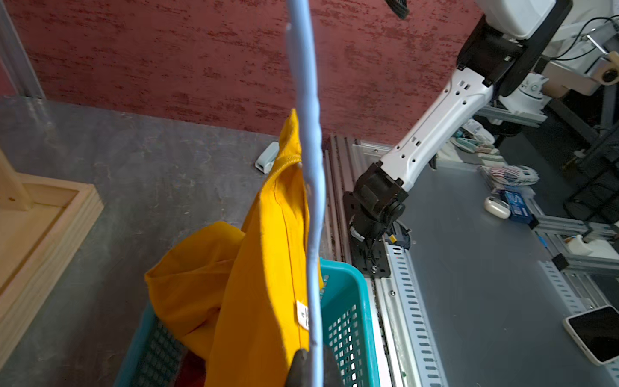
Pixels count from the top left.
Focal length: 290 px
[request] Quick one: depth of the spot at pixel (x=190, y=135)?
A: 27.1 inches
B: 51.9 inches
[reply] A: 27.1 inches
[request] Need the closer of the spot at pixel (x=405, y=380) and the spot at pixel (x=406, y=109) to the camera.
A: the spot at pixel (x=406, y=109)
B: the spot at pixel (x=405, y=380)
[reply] B: the spot at pixel (x=405, y=380)
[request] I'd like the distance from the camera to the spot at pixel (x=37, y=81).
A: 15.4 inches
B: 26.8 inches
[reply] B: 26.8 inches
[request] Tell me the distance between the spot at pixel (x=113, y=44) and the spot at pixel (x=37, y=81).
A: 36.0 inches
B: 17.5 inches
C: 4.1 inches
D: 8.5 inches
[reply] D: 8.5 inches
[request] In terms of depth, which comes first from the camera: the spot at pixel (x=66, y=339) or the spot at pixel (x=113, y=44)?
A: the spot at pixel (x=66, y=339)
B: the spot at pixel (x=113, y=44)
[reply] A: the spot at pixel (x=66, y=339)
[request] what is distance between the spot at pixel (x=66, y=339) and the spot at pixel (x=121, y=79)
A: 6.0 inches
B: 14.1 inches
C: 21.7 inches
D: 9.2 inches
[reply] C: 21.7 inches
